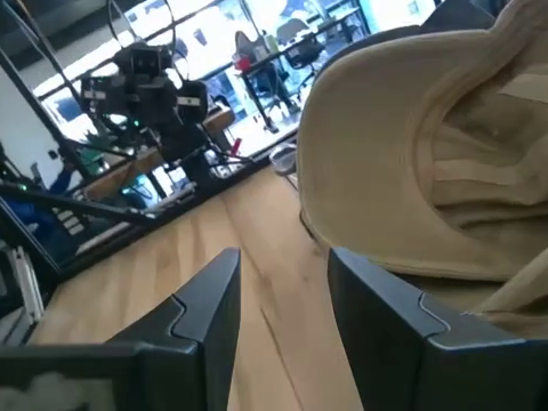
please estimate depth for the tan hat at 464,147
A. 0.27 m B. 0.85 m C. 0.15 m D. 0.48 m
A
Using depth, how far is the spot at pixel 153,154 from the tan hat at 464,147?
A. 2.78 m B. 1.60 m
B
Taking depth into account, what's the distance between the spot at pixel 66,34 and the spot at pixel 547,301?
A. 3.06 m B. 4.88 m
B
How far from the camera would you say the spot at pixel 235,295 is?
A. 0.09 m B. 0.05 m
A
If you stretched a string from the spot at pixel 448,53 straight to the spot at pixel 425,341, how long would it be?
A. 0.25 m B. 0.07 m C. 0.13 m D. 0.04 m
A
